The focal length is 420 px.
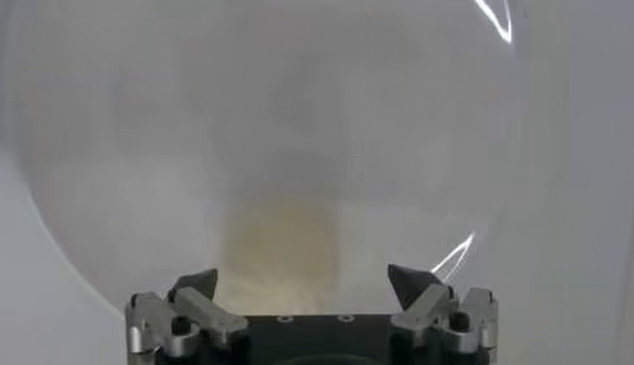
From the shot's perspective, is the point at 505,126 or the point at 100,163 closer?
the point at 100,163

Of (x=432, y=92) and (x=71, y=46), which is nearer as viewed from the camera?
(x=71, y=46)

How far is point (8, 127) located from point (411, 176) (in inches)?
9.84

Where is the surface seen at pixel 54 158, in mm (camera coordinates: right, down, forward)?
(-144, -13, 221)

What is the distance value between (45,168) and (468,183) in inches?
10.85

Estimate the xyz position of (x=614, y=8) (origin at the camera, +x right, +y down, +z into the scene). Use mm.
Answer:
(232, -137, 345)

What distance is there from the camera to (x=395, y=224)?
11.98 inches

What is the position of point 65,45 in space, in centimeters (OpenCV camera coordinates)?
(-13.3, -7.2, 21.2)

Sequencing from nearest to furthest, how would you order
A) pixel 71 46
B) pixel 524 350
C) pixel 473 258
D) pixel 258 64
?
pixel 71 46
pixel 258 64
pixel 473 258
pixel 524 350

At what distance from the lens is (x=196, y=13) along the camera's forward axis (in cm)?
23.5

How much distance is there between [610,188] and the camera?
380 mm

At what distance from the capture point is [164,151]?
0.242m

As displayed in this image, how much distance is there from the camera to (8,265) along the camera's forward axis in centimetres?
22.5

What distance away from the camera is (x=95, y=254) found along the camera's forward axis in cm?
23.8

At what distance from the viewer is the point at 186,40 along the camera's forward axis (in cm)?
23.6

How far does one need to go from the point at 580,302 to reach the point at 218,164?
346 millimetres

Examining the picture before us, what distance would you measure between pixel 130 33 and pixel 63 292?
15.4 centimetres

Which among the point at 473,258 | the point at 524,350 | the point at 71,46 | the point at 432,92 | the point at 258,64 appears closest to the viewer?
the point at 71,46

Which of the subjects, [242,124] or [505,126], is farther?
[505,126]

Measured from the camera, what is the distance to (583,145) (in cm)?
35.9

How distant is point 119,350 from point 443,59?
28.2 cm

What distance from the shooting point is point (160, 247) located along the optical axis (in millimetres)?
251

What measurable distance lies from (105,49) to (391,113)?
18.0 centimetres
